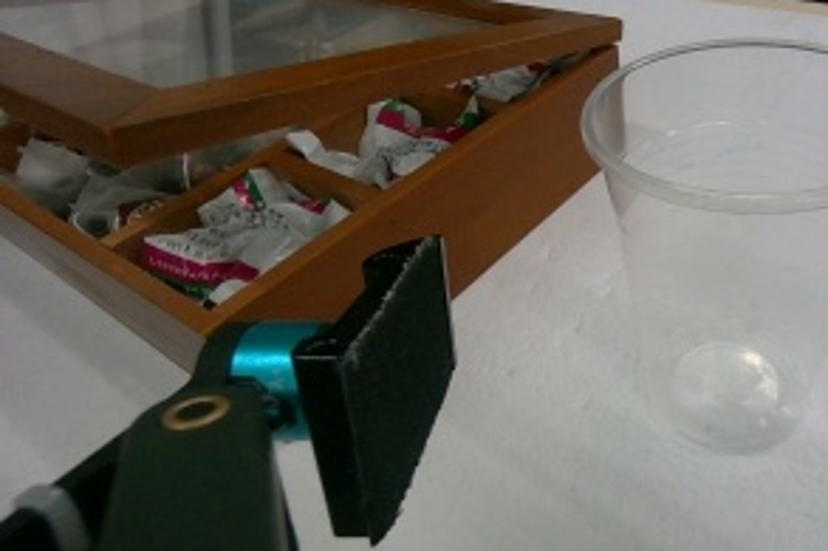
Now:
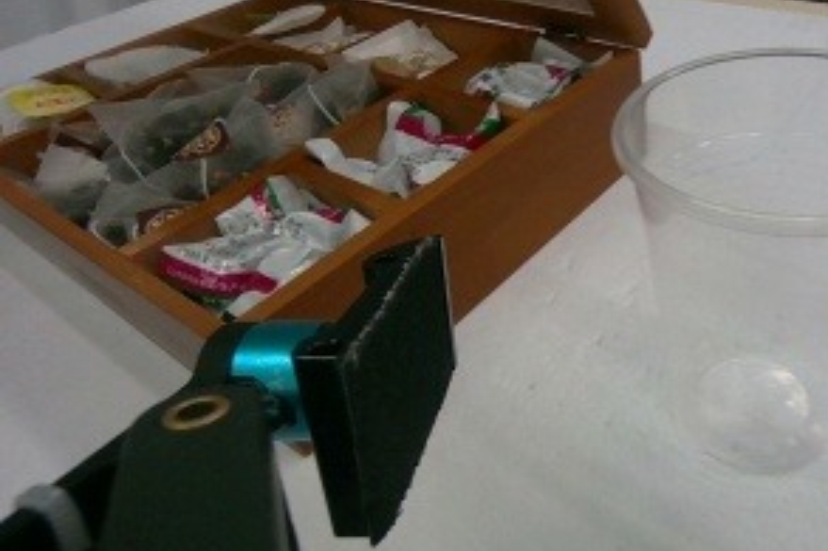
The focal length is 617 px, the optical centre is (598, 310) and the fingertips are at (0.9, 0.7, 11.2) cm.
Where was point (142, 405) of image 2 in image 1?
[126, 396]
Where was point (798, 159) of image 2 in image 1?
[764, 145]
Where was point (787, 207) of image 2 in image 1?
[757, 193]
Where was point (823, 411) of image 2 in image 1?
[793, 392]
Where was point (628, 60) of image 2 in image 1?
[606, 55]
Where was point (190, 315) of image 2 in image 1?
[174, 304]
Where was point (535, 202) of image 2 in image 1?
[515, 194]
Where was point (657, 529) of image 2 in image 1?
[631, 508]
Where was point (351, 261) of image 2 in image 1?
[334, 251]
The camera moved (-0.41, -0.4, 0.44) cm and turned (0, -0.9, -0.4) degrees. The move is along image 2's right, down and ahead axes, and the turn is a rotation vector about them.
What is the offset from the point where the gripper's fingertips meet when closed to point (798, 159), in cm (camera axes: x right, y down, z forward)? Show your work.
In image 1: (764, 145)
Lens distortion: small
Corrected for the turn = (764, 145) rotated by (0, 0.9, 0.4) degrees = (776, 145)
Disparity in x = 776 - 798 = -22 px
Pixels from centre = 776 - 598 = 178 px
Depth = (focal length * move right - pixels from centre * move ahead) / disparity = (617 * (-0.41) - 178 * 0.44) / (-22) = (-252.97 - 78.32) / (-22) = -331.29 / (-22) = 15.1 cm
Right of the camera = (x - centre x) * depth / focal length = (798 - 598) * 15.1 / 617 = 4.9 cm
Down from the camera = (y - centre y) * depth / focal length = (159 - 310) * 15.1 / 617 = -3.7 cm
Offset = (right, down, depth) - fingertips = (4.9, -3.7, 15.1) - (0.9, 0.7, 11.2) = (4.0, -4.4, 3.9) cm
Between the fingers? no
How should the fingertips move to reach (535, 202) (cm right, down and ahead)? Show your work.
In image 1: (515, 194)
Lens distortion: small
Corrected for the turn = (515, 194) rotated by (0, 0.9, 0.4) degrees = (526, 194)
Disparity in x = 526 - 535 = -9 px, too small to triangulate
Depth by eye: about 23.3 cm
Right of the camera = (x - centre x) * depth / focal length = (535 - 598) * 23.3 / 617 = -2.4 cm
Down from the camera = (y - centre y) * depth / focal length = (202 - 310) * 23.3 / 617 = -4.1 cm
Offset = (right, down, depth) - fingertips = (-2.4, -4.1, 23.3) - (0.9, 0.7, 11.2) = (-3.3, -4.8, 12.1) cm
Between the fingers? no
